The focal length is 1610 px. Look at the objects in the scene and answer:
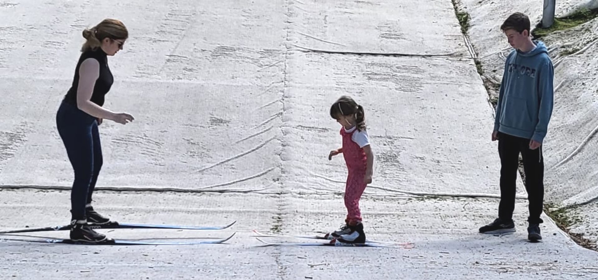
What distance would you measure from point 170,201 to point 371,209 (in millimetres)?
1707

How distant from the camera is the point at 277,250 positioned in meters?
10.5

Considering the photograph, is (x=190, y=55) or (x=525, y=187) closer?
(x=525, y=187)

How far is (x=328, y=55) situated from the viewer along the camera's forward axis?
20.4 m

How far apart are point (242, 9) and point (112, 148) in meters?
8.49

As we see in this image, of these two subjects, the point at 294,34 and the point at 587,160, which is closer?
the point at 587,160

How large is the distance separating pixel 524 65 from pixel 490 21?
37.4 feet

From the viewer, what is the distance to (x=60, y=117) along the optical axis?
10422mm

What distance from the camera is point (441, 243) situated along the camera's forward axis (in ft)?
37.9

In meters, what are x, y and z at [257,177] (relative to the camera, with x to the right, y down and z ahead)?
(-0.38, 0.34, 14.71)

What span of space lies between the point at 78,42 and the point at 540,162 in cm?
1085

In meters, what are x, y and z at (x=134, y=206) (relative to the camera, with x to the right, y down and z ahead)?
(-1.37, 0.55, 13.40)

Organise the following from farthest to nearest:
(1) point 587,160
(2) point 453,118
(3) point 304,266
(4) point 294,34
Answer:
(4) point 294,34 → (2) point 453,118 → (1) point 587,160 → (3) point 304,266

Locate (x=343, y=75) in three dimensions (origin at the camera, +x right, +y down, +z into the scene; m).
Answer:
(0.53, -0.78, 19.27)

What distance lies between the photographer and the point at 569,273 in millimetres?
9367

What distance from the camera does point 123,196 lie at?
1379 cm

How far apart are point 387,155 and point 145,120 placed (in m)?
2.72

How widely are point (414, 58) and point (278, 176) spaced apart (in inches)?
233

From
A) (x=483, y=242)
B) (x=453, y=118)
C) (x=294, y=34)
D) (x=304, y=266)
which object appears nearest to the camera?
(x=304, y=266)

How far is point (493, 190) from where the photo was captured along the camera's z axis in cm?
1427

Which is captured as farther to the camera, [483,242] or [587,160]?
[587,160]

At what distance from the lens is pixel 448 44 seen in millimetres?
21328

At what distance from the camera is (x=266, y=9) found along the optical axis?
77.9 feet
